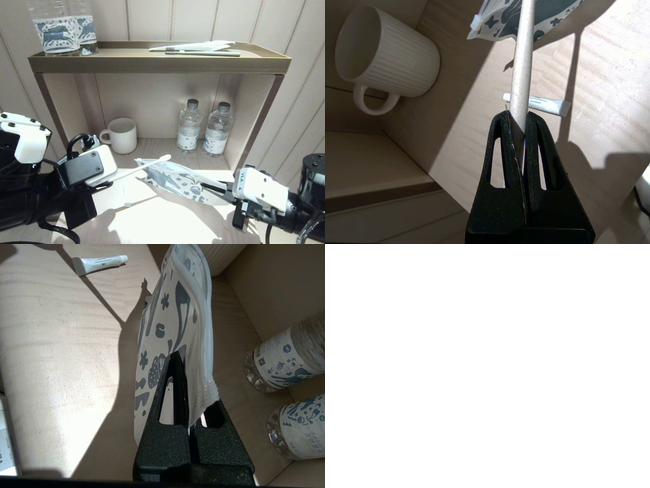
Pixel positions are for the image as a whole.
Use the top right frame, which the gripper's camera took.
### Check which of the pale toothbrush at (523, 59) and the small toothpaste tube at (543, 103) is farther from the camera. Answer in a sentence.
Of the pale toothbrush at (523, 59) and the small toothpaste tube at (543, 103), the camera is farther from the small toothpaste tube.

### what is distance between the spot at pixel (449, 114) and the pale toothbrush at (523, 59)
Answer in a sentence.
Measured point to point, the spot at pixel (449, 114) and the pale toothbrush at (523, 59) are 7.8 inches apart.

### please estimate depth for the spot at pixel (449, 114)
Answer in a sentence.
The camera depth at the spot at pixel (449, 114) is 12.1 inches.

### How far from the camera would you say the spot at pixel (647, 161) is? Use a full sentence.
The distance between the camera and the spot at pixel (647, 161) comes out to 7.9 inches.

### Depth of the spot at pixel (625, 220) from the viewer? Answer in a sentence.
Looking through the camera, the spot at pixel (625, 220) is about 32.3 inches away.

